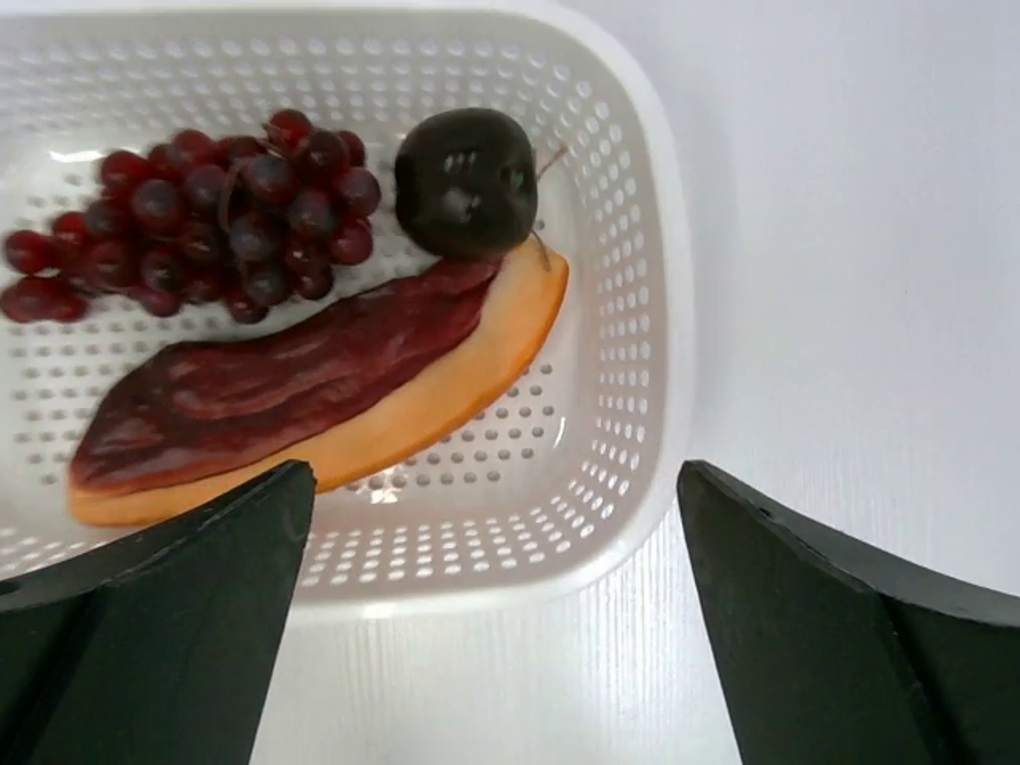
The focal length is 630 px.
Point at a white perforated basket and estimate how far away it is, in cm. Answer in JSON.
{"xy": [670, 319], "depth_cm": 24.2}
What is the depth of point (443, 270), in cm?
29.4
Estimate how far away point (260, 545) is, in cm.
11.6
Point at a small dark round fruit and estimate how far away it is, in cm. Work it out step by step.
Location: (466, 180)
Edge pixels: (463, 109), (469, 260)
Size in pixels = √((469 - 463)² + (260 - 109)²) = 151 px
True size ≈ 6.4 cm
Distance from the camera = focal length × true size / size in pixels = 630 × 6.4 / 151 = 26.7 cm
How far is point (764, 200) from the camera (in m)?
0.332
